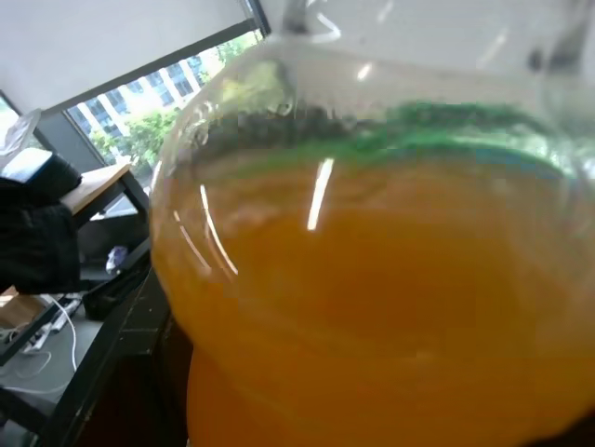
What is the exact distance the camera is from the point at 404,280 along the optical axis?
82 millimetres

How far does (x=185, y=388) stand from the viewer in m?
0.07

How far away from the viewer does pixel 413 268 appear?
84 millimetres

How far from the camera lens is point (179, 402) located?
64mm

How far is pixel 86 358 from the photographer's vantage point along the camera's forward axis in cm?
6.2

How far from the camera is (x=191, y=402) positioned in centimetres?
6.6

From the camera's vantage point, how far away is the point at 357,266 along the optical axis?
0.275 feet
